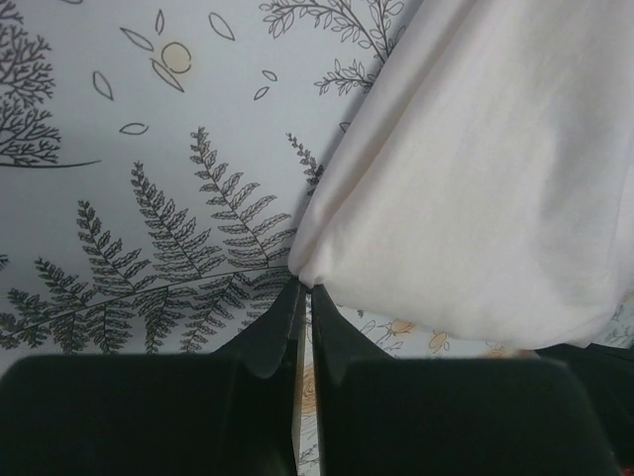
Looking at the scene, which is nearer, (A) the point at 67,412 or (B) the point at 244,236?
(A) the point at 67,412

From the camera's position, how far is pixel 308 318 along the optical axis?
0.335 feet

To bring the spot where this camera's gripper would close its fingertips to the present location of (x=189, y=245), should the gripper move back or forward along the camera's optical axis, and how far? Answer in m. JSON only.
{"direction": "back", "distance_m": 0.023}

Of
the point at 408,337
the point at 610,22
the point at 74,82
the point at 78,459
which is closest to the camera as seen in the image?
the point at 78,459

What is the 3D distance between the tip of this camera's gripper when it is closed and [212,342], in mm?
42

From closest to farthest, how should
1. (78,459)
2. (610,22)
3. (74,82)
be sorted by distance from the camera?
(78,459) < (74,82) < (610,22)

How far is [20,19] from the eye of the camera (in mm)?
82

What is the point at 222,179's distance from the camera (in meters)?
0.120

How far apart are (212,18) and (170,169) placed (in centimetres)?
4.1

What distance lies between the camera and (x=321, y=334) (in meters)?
0.092

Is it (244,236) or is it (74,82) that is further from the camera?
(244,236)

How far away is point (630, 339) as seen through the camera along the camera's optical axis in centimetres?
41.4

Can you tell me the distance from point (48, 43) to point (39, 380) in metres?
0.085

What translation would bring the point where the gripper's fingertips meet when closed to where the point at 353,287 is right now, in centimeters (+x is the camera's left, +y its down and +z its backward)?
(-1.9, 0.0, -0.6)

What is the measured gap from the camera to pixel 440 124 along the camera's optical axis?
0.448 ft

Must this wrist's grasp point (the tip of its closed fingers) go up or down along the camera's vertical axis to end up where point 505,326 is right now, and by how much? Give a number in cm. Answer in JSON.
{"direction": "down", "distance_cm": 3.0}

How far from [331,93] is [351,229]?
0.153 feet

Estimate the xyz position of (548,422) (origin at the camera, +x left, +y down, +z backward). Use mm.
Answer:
(-19, 14, -30)

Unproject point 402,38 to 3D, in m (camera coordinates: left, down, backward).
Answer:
(-0.030, -0.065, -0.123)

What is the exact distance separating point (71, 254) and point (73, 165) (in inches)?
1.05

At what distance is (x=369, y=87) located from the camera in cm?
12.7

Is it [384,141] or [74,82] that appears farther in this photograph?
[384,141]

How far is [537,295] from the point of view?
0.214 meters

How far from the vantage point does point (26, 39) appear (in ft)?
0.275

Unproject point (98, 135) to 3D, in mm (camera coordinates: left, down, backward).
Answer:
(54, -27, -99)

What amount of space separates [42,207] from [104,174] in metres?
0.018
